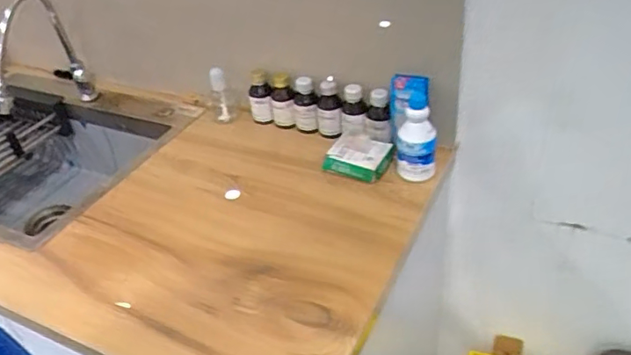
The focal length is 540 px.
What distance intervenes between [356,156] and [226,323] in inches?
13.81

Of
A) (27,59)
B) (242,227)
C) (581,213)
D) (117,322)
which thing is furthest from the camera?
(27,59)

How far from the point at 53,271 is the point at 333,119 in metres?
0.501

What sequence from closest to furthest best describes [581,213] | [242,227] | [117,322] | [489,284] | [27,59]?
[117,322] < [242,227] < [581,213] < [489,284] < [27,59]

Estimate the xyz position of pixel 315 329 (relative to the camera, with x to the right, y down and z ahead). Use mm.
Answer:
(1, 185, 658)

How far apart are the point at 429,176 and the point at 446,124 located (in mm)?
91

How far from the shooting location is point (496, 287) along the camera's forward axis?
1.073m

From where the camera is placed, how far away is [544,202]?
93.7cm

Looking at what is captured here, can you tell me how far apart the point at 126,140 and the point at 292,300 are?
0.638 meters

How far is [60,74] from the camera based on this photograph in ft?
4.104

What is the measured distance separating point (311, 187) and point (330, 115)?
148 mm

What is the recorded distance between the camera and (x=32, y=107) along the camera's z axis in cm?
124.2

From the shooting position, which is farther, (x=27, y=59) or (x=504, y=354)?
(x=27, y=59)

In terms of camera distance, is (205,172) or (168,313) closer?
(168,313)

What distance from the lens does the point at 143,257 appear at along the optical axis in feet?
2.564

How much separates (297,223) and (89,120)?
608 millimetres

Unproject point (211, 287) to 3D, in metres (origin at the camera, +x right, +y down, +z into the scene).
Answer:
(-0.138, 0.147, 0.720)

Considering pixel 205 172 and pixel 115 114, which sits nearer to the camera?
pixel 205 172

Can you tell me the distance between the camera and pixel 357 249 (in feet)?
2.473

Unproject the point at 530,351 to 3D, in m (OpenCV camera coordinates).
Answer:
(0.456, 0.368, 1.151)

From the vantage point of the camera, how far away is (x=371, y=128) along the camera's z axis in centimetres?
92.7

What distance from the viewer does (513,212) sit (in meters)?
0.969

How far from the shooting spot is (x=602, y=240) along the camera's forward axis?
939mm
